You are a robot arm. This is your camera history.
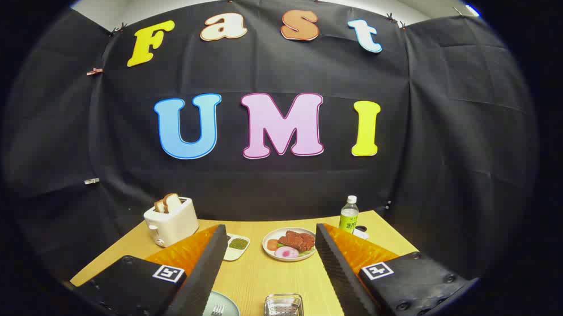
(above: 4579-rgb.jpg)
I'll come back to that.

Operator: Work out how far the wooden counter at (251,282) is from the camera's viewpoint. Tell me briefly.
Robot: Roughly 40 centimetres.
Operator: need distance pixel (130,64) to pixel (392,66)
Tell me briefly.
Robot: About 147 centimetres apart.
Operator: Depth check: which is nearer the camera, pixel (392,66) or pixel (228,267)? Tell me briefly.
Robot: I'd say pixel (228,267).
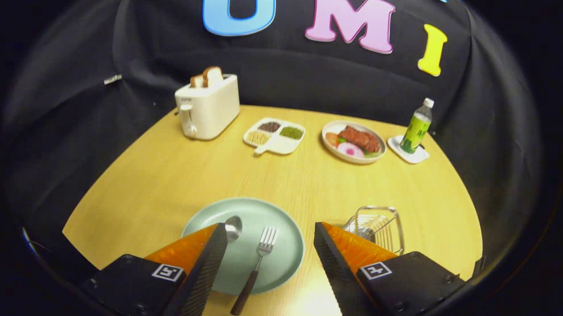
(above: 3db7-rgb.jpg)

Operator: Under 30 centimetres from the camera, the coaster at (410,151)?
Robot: nope
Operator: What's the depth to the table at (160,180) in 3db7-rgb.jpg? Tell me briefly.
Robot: The depth is 37 centimetres.
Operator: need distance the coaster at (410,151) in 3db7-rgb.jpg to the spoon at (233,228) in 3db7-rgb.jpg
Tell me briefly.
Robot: About 55 centimetres, straight-line.
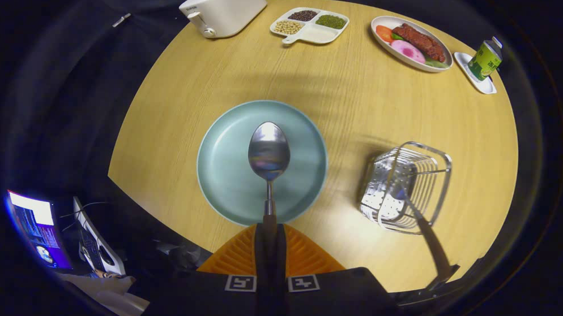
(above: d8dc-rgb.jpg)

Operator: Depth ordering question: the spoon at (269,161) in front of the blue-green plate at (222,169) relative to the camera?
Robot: yep
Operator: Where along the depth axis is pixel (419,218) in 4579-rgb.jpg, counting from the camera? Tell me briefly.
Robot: Somewhere near 74 centimetres.
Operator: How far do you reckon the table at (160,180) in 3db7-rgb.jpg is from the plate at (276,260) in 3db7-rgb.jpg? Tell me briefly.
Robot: Somewhere around 33 centimetres.
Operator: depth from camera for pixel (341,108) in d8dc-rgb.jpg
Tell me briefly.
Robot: The camera is 27 centimetres from pixel (341,108) in d8dc-rgb.jpg.
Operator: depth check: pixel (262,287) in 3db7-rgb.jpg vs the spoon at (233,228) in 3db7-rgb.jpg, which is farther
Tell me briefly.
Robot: The spoon at (233,228) in 3db7-rgb.jpg.
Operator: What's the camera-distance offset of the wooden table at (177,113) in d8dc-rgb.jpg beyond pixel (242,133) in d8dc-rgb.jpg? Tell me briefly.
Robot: The gap is 5 centimetres.
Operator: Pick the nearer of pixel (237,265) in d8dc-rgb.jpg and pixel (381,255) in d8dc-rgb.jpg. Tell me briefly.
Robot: That's pixel (237,265) in d8dc-rgb.jpg.
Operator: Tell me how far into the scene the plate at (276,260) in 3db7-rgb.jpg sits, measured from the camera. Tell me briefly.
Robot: Roughly 25 centimetres.
